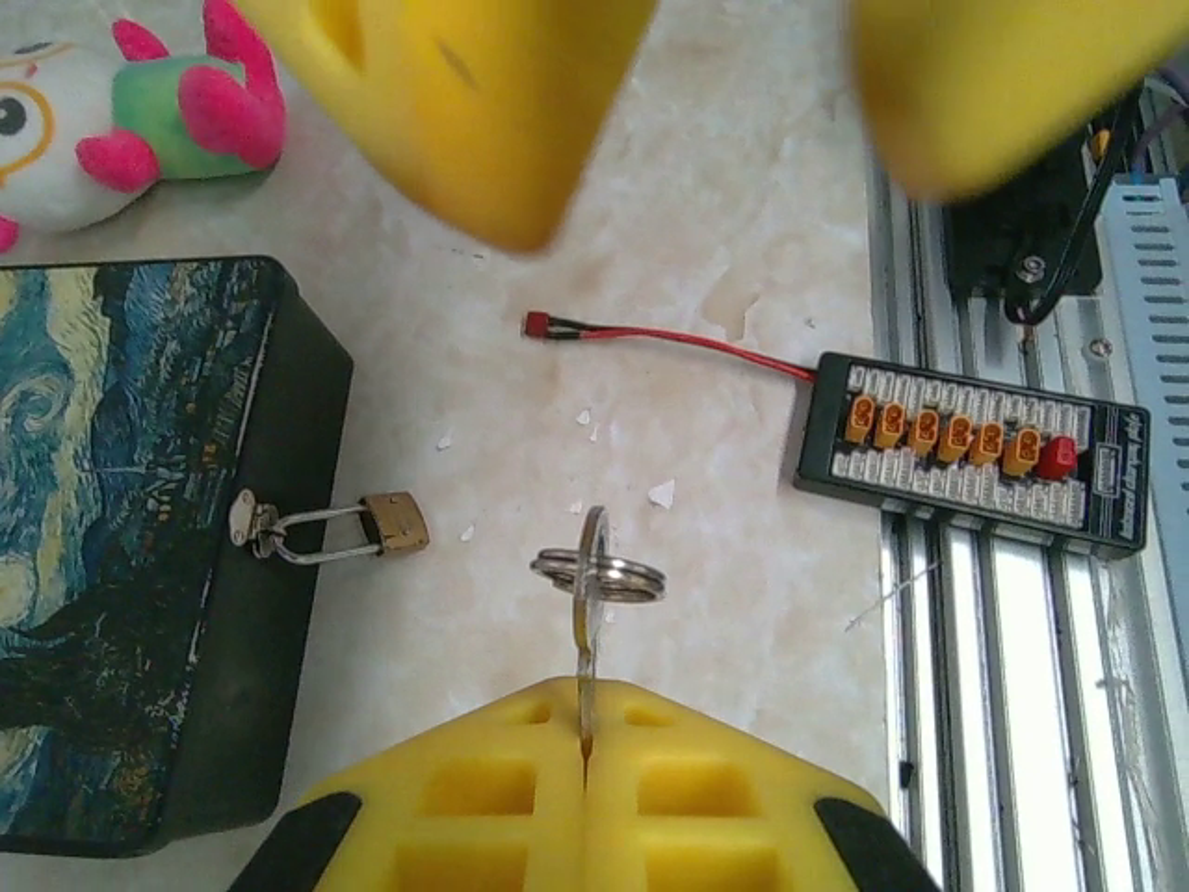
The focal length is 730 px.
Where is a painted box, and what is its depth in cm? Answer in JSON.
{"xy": [130, 560], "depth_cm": 28.2}
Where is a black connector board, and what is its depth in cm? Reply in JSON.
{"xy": [976, 446], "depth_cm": 32.2}
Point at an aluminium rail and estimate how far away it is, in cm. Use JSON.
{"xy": [1041, 651], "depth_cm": 30.9}
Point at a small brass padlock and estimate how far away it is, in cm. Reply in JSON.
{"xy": [392, 523], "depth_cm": 34.4}
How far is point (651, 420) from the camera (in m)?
0.37
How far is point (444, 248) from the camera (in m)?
0.43
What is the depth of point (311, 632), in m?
0.35
